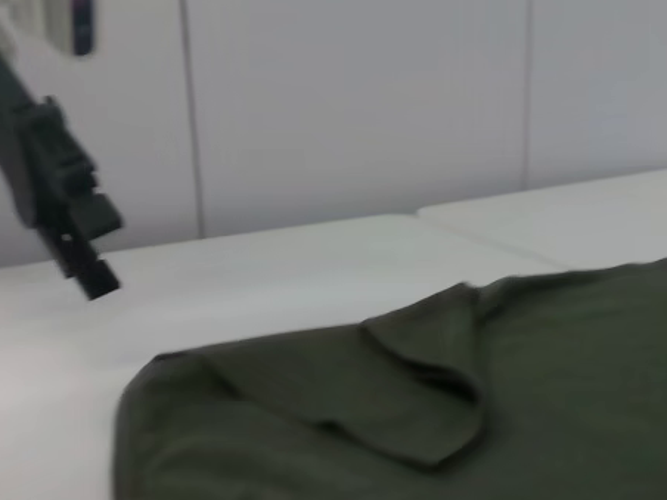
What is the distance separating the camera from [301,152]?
944 millimetres

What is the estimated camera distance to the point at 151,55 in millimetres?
860

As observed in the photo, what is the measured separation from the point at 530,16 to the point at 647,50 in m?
0.173

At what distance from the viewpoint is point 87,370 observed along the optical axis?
549mm

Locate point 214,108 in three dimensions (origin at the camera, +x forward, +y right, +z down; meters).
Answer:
(0.896, -0.119, -0.142)

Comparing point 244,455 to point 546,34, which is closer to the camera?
point 244,455

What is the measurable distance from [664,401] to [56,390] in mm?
339

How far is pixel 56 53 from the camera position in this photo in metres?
0.827

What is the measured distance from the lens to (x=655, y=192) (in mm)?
1003

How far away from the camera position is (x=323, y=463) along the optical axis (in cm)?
42.0

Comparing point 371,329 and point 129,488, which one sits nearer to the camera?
point 129,488

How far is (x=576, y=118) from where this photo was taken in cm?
106.2

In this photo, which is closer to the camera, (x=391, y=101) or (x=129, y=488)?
(x=129, y=488)

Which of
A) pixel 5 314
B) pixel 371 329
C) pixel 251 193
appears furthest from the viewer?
pixel 251 193

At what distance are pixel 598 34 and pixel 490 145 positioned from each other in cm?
18.3

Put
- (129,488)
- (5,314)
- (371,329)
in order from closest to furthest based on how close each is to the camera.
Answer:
(129,488) → (371,329) → (5,314)

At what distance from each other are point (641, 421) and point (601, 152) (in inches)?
27.05

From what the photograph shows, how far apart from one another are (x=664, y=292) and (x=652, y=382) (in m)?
0.169

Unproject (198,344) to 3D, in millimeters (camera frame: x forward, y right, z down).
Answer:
(586, -88, 62)

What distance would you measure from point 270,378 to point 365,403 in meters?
0.060

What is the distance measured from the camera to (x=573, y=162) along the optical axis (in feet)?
3.539

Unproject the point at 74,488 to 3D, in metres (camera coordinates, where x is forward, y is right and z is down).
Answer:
(0.416, -0.118, 0.109)

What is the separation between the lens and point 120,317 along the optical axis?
25.32 inches
